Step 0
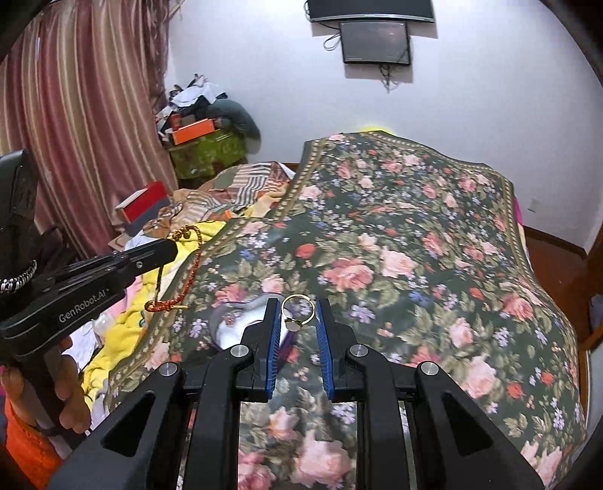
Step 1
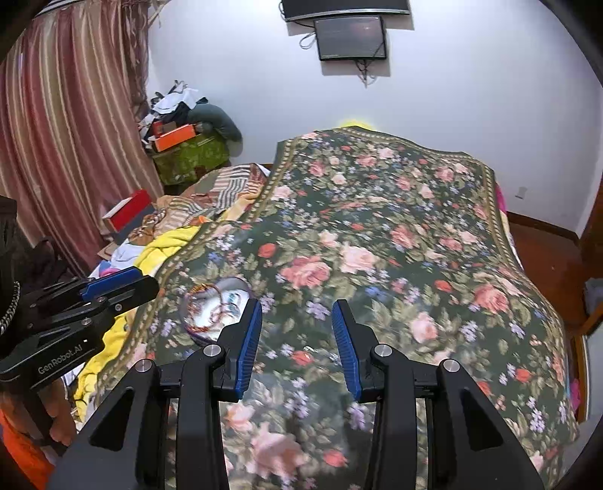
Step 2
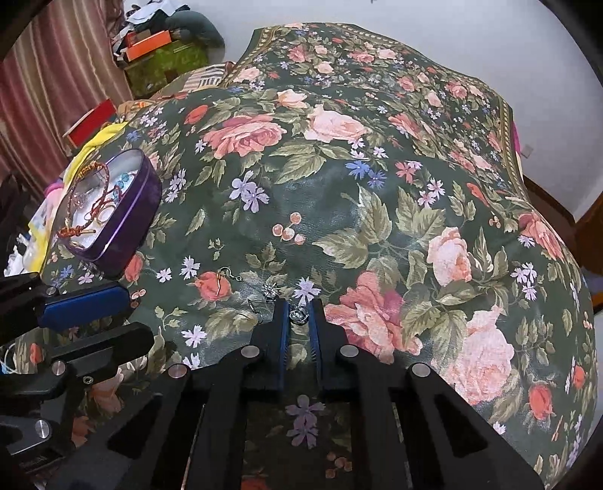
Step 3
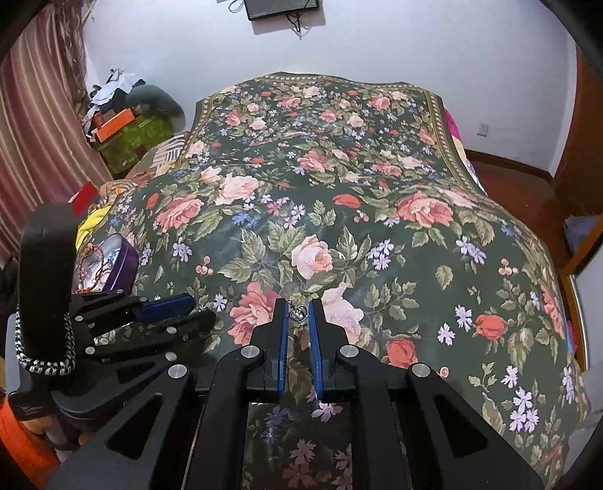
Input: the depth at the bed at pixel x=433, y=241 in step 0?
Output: I'd say 38.5cm.
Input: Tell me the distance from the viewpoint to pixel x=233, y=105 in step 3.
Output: Depth: 55.3cm.
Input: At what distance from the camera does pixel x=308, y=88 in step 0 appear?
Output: 125.6cm, roughly.
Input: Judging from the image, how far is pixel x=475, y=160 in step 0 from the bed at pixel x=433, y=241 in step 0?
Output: Just about 125.0cm.
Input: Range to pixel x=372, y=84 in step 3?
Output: Somewhere near 58.1cm.
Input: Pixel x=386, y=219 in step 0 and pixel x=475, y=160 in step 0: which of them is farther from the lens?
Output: Pixel x=475, y=160 in step 0 is the more distant one.
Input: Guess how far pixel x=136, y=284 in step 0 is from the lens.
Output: Close to 53.7cm.
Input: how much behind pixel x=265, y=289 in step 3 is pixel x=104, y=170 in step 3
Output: by 107.4cm
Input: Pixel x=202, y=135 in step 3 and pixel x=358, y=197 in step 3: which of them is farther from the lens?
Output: Pixel x=202, y=135 in step 3 is further away.
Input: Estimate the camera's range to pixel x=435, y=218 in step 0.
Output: 45.7cm, roughly.
